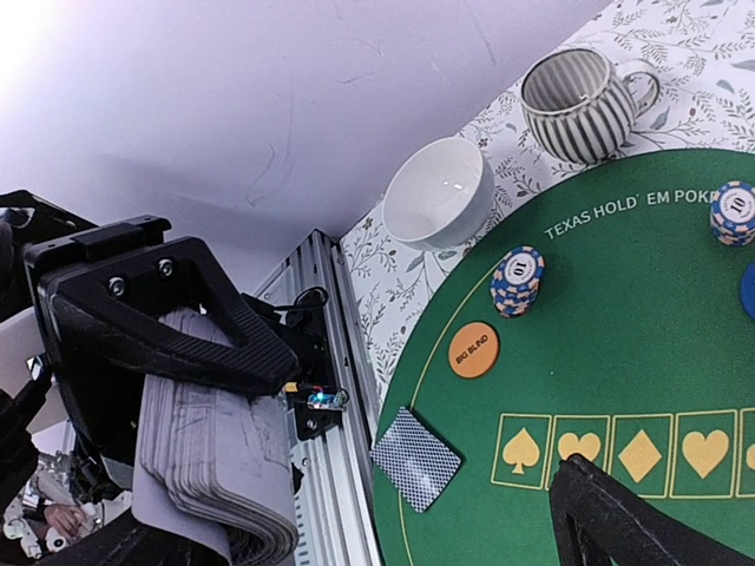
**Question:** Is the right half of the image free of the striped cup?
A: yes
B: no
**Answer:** B

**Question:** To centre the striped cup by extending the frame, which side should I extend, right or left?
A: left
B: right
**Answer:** B

